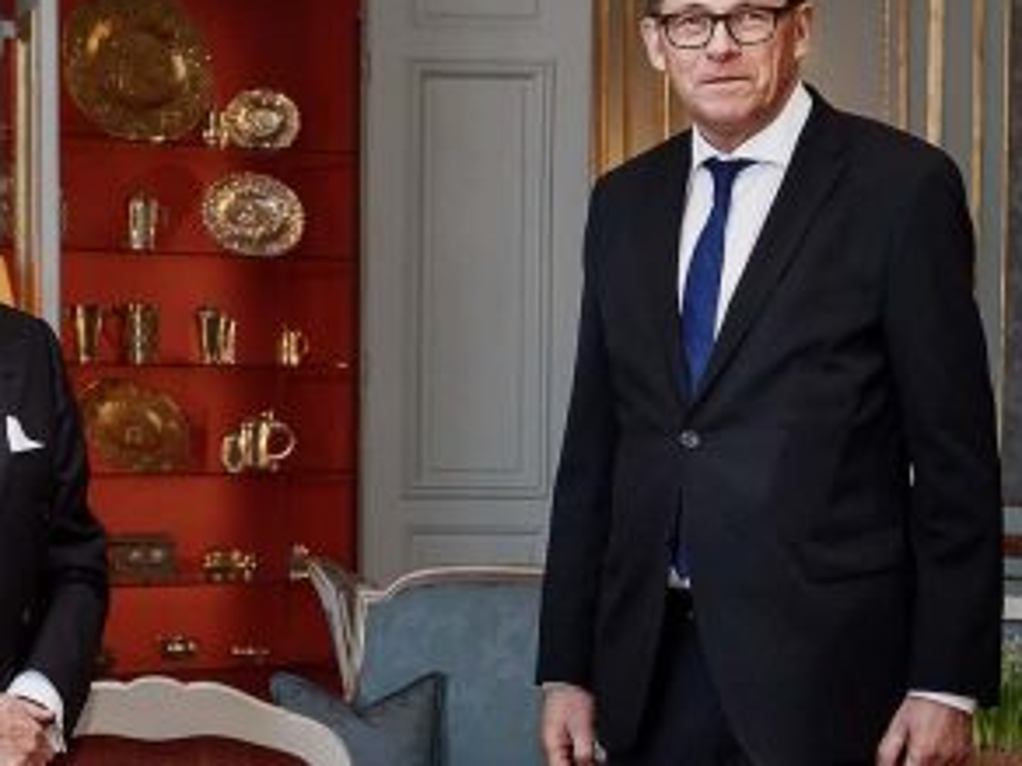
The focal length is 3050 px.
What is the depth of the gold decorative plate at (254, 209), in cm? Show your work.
Endpoints: (201, 214), (306, 214)
Actual size ≈ 28.9 cm
Apparent size = 306 - 201 = 105 px
Distance = focal length · actual size / apparent size = 3050 · 28.9 / 105 = 839.5 cm
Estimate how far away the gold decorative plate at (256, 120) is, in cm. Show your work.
Endpoints: (211, 120), (303, 120)
Actual size ≈ 25.5 cm
Apparent size = 303 - 211 = 92 px
Distance = focal length · actual size / apparent size = 3050 · 25.5 / 92 = 845.4 cm
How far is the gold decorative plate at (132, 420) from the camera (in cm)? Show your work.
Endpoints: (86, 426), (193, 426)
Actual size ≈ 28.7 cm
Apparent size = 193 - 86 = 107 px
Distance = focal length · actual size / apparent size = 3050 · 28.7 / 107 = 818.1 cm
